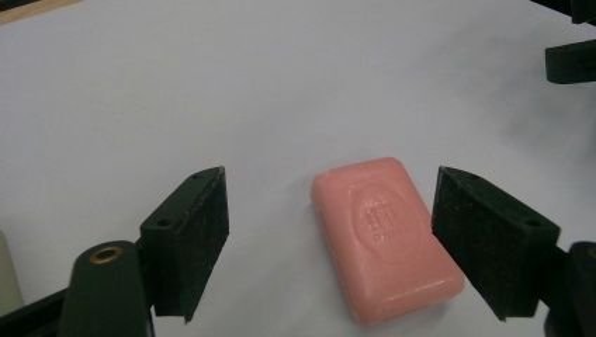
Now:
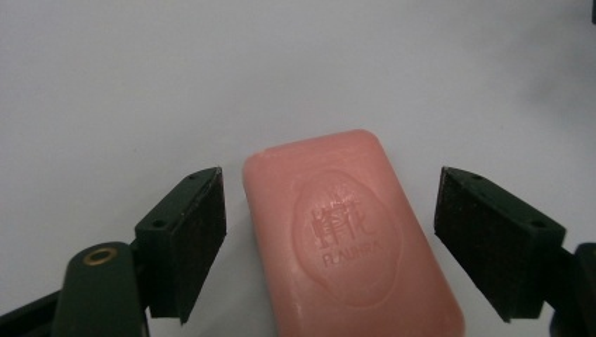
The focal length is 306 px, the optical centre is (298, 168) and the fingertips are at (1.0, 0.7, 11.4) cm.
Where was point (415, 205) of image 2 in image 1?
[428, 206]
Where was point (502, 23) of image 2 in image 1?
[486, 75]
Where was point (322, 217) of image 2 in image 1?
[371, 212]
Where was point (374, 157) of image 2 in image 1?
[400, 175]
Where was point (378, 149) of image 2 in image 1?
[403, 170]
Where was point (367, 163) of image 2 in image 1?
[396, 179]
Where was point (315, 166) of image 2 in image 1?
[363, 180]
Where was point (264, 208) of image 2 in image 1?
[332, 207]
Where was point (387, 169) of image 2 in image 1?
[409, 182]
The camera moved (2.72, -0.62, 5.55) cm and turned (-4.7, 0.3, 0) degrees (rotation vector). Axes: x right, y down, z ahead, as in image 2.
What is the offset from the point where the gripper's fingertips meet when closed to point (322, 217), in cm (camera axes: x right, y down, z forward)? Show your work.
Match in image 1: (371, 212)
Lens distortion: small
With the camera's turn undone = (371, 212) rotated by (4.7, -0.3, 0) degrees = (369, 187)
Shift in x = 369 − 322 = 47 px
Pixels from centre = 369 − 298 = 71 px
Depth = (focal length × move right − pixels from centre × move ahead) ÷ shift = (306 × 2.72 − 71 × 5.55) ÷ 47 = (832.32 − 394.05) ÷ 47 = 438.27 ÷ 47 = 9.3 cm
Right of the camera = (x − centre x) × depth ÷ focal length = (322 − 298) × 9.3 ÷ 306 = 0.7 cm
Down from the camera = (y − centre y) × depth ÷ focal length = (217 − 168) × 9.3 ÷ 306 = 1.5 cm
From the fingertips = (right, down, depth) − fingertips = (0.7, 1.5, 9.3) − (1.0, 0.7, 11.4) = (-0.3, 0.8, -2.1) cm
Is that point where the fingertips would close? yes
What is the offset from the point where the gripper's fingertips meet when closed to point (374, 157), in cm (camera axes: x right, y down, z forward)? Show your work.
Match in image 1: (400, 175)
Lens distortion: small
With the camera's turn undone = (400, 175) rotated by (4.7, -0.3, 0) degrees = (398, 150)
Shift in x = 398 − 374 = 24 px
Pixels from centre = 398 − 298 = 100 px
Depth = (focal length × move right − pixels from centre × move ahead) ÷ shift = (306 × 2.72 − 100 × 5.55) ÷ 24 = (832.32 − 555) ÷ 24 = 277.32 ÷ 24 = 11.6 cm
Right of the camera = (x − centre x) × depth ÷ focal length = (374 − 298) × 11.6 ÷ 306 = 2.9 cm
Down from the camera = (y − centre y) × depth ÷ focal length = (157 − 168) × 11.6 ÷ 306 = -0.4 cm
From the fingertips = (right, down, depth) − fingertips = (2.9, -0.4, 11.6) − (1.0, 0.7, 11.4) = (1.9, -1.1, 0.2) cm
Is that point where the fingertips would close? maybe
